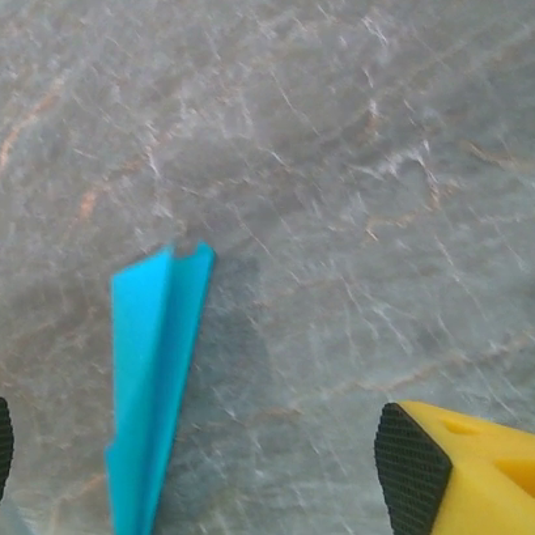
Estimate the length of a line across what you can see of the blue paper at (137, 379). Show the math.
Actual size ~ 15.3 cm
Edges: (111, 502), (167, 247)
Size in pixels = sqrt((167 - 111)**2 + (502 - 247)**2) = 261 px
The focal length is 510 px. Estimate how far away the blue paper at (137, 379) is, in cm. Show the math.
Distance = focal length * actual size / size in pixels = 510 * 15.3 / 261 = 29.9 cm
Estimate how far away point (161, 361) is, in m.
0.292
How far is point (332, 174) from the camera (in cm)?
25.3
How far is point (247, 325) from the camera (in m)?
0.270
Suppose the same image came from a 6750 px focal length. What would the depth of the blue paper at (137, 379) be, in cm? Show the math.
Distance = focal length * actual size / size in pixels = 6750 * 15.3 / 261 = 395.7 cm
